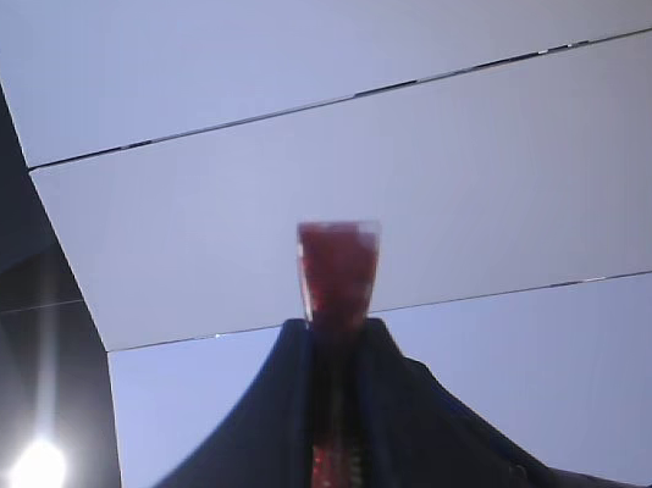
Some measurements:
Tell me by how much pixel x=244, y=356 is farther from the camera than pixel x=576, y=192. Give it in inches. 6.2 in.
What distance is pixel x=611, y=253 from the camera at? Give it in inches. 32.5 in.
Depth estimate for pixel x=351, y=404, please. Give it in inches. 4.1 in.
